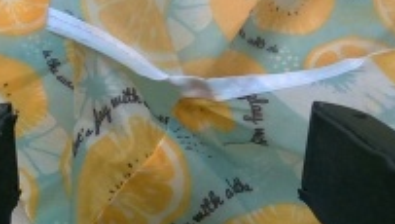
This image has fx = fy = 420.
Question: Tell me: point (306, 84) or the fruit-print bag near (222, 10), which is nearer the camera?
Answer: The nearer one is point (306, 84).

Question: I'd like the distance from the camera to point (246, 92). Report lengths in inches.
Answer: I'd estimate 5.9 in.

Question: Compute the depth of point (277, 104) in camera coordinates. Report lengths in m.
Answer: 0.145 m.

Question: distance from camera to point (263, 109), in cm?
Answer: About 14.6 cm.

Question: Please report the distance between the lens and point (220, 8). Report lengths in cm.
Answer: Roughly 17.9 cm.

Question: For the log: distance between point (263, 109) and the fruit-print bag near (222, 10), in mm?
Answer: About 54 mm.

